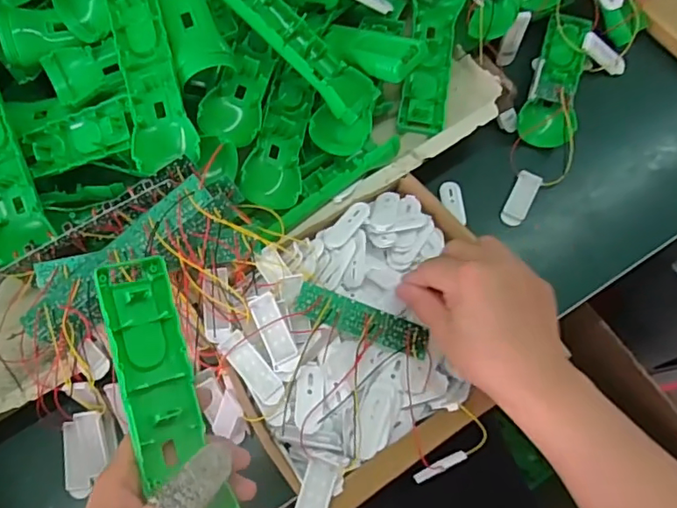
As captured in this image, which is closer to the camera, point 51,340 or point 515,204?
point 51,340

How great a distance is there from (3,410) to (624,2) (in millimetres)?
652

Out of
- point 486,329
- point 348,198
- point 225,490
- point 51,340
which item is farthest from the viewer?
point 348,198

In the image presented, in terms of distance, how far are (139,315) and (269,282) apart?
5.06 inches

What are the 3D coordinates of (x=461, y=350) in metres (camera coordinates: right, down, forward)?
(0.073, 0.059, 0.344)

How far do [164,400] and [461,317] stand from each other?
0.607 feet

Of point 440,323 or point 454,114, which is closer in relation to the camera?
point 440,323

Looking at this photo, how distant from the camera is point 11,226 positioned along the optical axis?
0.401 metres

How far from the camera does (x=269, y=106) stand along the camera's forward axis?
0.443 meters

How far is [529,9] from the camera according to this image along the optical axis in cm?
53.0

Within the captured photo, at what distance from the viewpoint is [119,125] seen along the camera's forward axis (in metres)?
0.399

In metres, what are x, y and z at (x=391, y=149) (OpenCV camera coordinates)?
(0.042, -0.088, 0.456)

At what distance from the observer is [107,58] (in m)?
0.420

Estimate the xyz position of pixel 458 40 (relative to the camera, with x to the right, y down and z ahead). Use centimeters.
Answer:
(10.8, -19.7, 50.9)

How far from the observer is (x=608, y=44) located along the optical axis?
1.857 feet

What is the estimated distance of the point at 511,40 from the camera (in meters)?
0.547

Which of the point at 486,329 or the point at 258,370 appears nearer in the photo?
the point at 486,329

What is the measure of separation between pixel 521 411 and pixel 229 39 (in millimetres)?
345

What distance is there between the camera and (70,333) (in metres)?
0.376

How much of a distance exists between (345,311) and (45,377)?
232 mm

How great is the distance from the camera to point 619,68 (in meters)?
0.567

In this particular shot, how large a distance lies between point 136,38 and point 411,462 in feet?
1.221

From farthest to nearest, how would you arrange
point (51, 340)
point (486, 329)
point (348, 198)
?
point (348, 198), point (51, 340), point (486, 329)
